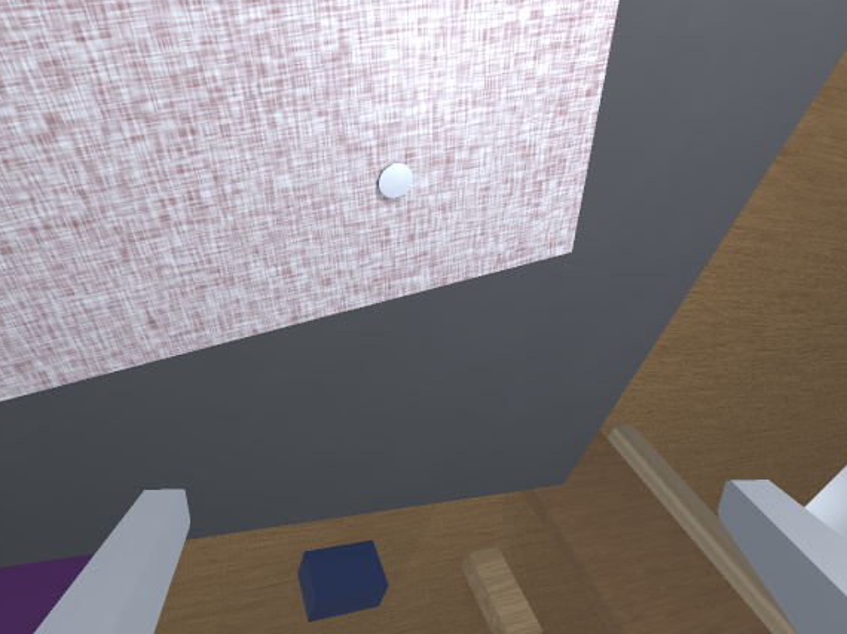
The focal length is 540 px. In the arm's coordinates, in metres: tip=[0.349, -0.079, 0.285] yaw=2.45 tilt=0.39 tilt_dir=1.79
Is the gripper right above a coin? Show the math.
Coin: pixel (396, 180)
Where the gripper would land: (250, 98)
Offset right in the image ≈ 0.077 m
Offset up in the image ≈ -0.055 m
Image right, in the arm's axes = (cos(yaw), sin(yaw)) = (cos(2.45), sin(2.45)) = (-0.770, 0.638)
Image up, in the arm's axes = (-sin(yaw), cos(yaw)) = (-0.638, -0.770)
Move = offset right × image right + offset up × image up = 0.077 × (-0.770, 0.638) + (-0.055) × (-0.638, -0.770) = (-0.024, 0.091) m
Target = tip + move = (0.349, -0.079) + (-0.024, 0.091) = (0.325, 0.012) m
Length of the move = √((-0.024)² + 0.091²) = 0.094 m
Lined up (within 0.02 m)? 0.094 ≥ 0.02, so no
